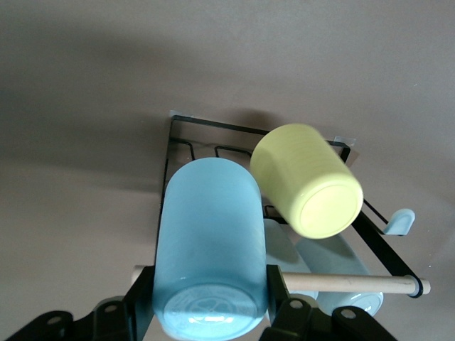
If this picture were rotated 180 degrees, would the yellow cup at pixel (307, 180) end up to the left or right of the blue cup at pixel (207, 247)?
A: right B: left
B

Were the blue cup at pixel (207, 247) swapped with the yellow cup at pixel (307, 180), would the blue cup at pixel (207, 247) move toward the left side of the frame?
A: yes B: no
B

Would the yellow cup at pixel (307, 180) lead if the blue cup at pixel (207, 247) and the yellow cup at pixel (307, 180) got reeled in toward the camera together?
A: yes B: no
B

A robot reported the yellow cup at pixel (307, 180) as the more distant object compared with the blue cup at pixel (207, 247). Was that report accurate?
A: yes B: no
A

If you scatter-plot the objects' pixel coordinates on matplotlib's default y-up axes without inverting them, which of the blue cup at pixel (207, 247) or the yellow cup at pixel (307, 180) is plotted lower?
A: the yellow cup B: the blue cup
A

